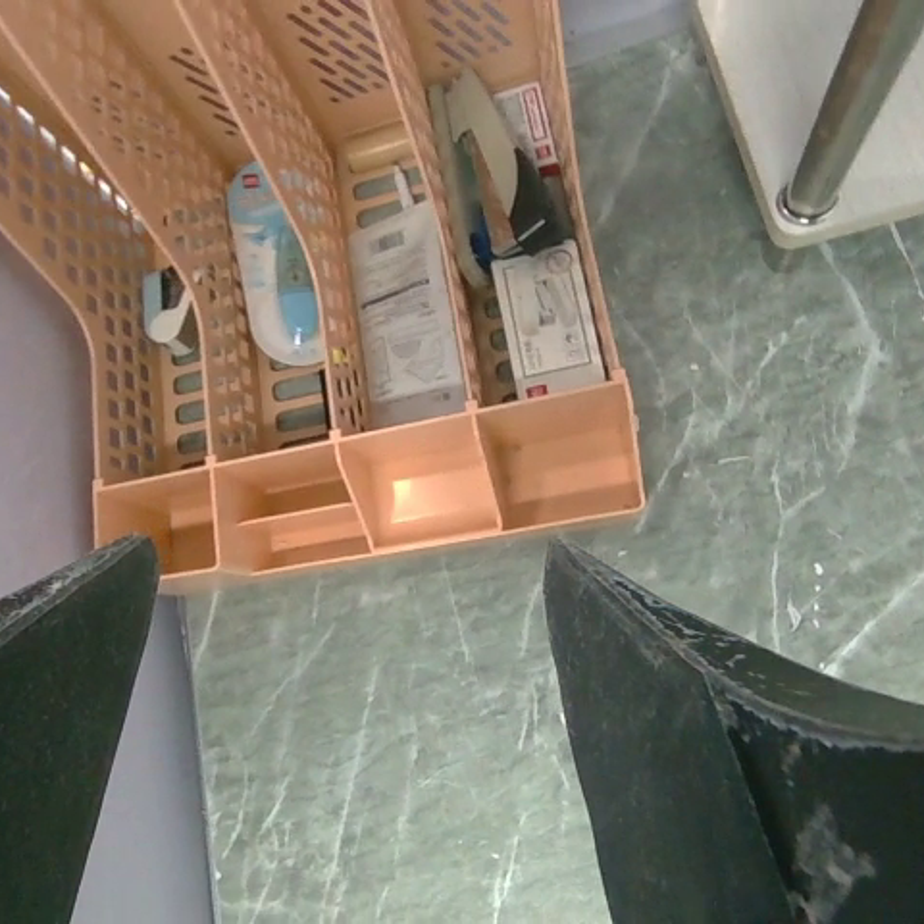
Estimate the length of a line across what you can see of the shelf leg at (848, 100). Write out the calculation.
True size: about 2.5 cm
Edge pixels: (826, 88), (877, 115)
Apparent size = sqrt((877 - 826)^2 + (115 - 88)^2) = 58 px
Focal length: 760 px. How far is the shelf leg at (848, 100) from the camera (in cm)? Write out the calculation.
Distance from the camera = focal length * true size / apparent size = 760 * 2.5 / 58 = 32.8 cm
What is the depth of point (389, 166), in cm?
55.6
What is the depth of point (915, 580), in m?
0.415
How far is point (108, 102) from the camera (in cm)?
41.6
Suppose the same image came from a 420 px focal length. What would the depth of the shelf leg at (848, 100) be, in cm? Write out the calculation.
Distance from the camera = focal length * true size / apparent size = 420 * 2.5 / 58 = 18.1 cm
